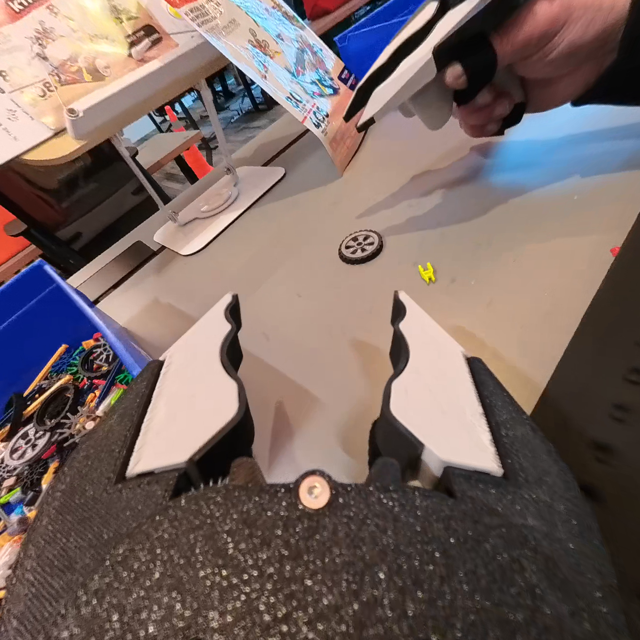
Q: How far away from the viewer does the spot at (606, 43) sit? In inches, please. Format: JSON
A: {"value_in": 7.5}
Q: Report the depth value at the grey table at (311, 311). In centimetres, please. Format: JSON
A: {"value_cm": 25.1}
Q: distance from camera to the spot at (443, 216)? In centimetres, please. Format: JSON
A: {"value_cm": 26.6}
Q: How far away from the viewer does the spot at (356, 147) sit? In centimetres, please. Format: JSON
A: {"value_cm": 40.7}
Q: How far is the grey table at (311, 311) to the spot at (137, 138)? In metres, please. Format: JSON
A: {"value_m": 5.844}
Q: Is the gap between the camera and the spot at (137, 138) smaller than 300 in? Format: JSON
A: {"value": true}
